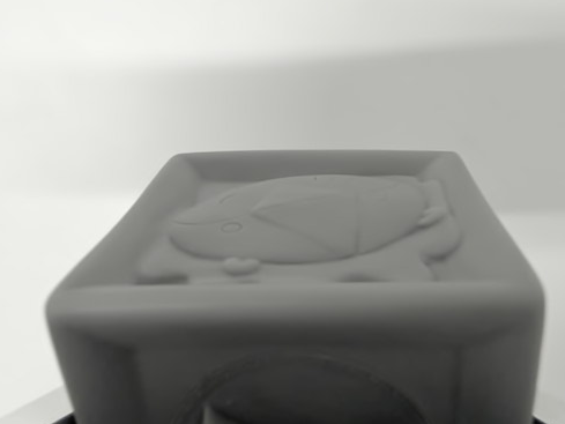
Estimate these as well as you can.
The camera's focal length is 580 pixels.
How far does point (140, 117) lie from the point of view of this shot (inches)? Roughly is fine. roughly 8 inches
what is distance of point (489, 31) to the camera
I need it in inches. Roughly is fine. roughly 8 inches
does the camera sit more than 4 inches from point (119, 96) yep
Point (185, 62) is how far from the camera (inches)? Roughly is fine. roughly 8 inches
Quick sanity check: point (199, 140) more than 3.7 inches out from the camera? yep
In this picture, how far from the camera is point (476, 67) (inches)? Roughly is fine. roughly 8 inches
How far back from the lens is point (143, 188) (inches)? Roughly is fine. roughly 9 inches
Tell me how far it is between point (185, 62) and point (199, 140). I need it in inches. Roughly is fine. roughly 1 inch
